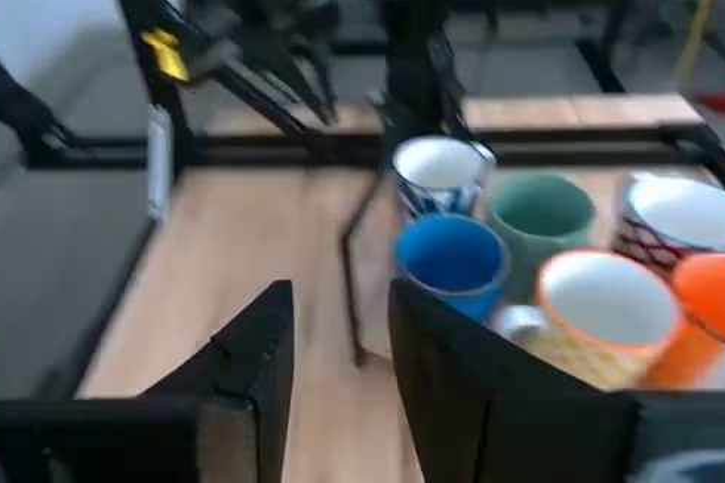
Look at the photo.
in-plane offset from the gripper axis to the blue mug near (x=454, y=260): 12 centimetres to the right / 13 centimetres down
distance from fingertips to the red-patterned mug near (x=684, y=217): 39 centimetres
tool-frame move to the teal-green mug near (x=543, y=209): 22 centimetres to the right / 9 centimetres down / 33 centimetres forward
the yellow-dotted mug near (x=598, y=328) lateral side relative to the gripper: right
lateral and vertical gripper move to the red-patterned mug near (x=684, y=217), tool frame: 29 centimetres to the right / 8 centimetres down
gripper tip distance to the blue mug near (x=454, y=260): 34 centimetres
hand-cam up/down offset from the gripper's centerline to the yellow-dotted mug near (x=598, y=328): 13 centimetres down
